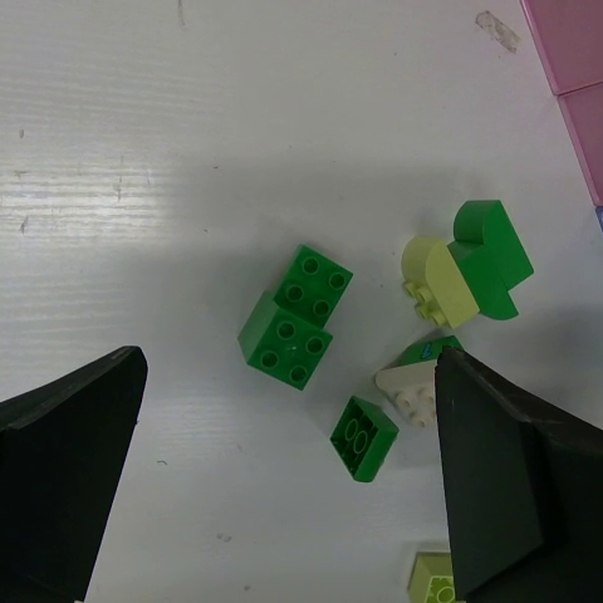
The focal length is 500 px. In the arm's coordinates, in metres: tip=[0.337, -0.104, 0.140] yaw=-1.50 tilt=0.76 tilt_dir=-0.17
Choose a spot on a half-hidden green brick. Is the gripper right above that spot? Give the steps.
Half-hidden green brick: at (310, 289)
Going straight down, the gripper lands at: (231, 302)
Offset right in the picture ≈ 0.038 m
Offset up in the picture ≈ 0.010 m
Picture right, in the arm's axes = (cos(yaw), sin(yaw)) = (cos(-1.50), sin(-1.50)) = (0.071, -0.997)
Picture up, in the arm's axes = (-sin(yaw), cos(yaw)) = (0.997, 0.071)
Move = offset right · picture right + offset up · picture up = 0.038 · (0.071, -0.997) + 0.010 · (0.997, 0.071) = (0.013, -0.037) m
Goal = tip + move = (0.337, -0.104) + (0.013, -0.037) = (0.350, -0.141) m
Distance to move = √(0.013² + (-0.037)²) = 0.039 m
Lined up (within 0.02 m)? 0.039 ≥ 0.02, so no
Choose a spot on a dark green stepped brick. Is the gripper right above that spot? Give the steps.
Dark green stepped brick: at (283, 346)
Going straight down, the gripper lands at: (231, 302)
Offset right in the picture ≈ 0.020 m
Offset up in the picture ≈ -0.014 m
Picture right, in the arm's axes = (cos(yaw), sin(yaw)) = (cos(-1.50), sin(-1.50)) = (0.071, -0.997)
Picture up, in the arm's axes = (-sin(yaw), cos(yaw)) = (0.997, 0.071)
Move = offset right · picture right + offset up · picture up = 0.020 · (0.071, -0.997) + (-0.014) · (0.997, 0.071) = (-0.013, -0.021) m
Goal = tip + move = (0.337, -0.104) + (-0.013, -0.021) = (0.324, -0.125) m
Distance to move = √((-0.013)² + (-0.021)²) = 0.025 m
Lined up (within 0.02 m)? 0.025 ≥ 0.02, so no
